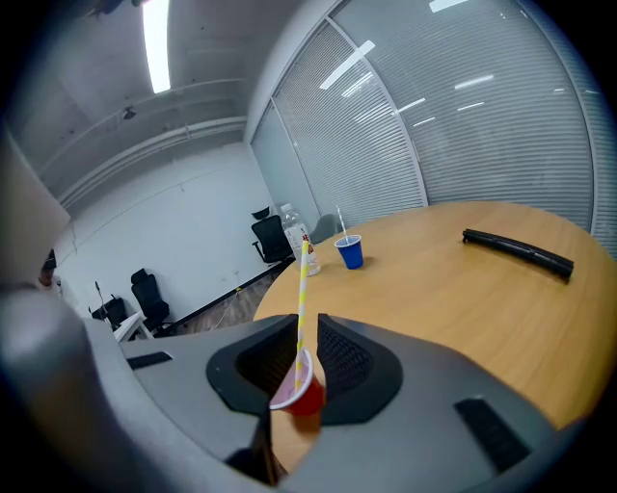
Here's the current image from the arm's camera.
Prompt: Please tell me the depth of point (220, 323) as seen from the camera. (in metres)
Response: 1.7 m

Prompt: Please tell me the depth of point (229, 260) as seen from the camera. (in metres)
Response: 2.4 m

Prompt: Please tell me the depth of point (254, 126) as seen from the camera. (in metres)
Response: 1.8 m

